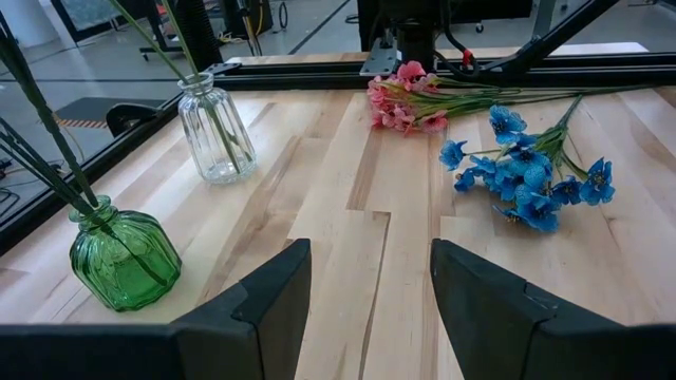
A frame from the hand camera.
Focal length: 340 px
Suppose the blue sprig at <528, 181> is to be moved into the pink sprig at <410, 95>'s column of the photo. Is the needed shift toward the left?

yes

Suppose each object is pasted where the other one was. Is the pink sprig at <410, 95> now to the left or right of the blue sprig at <528, 181>?

right

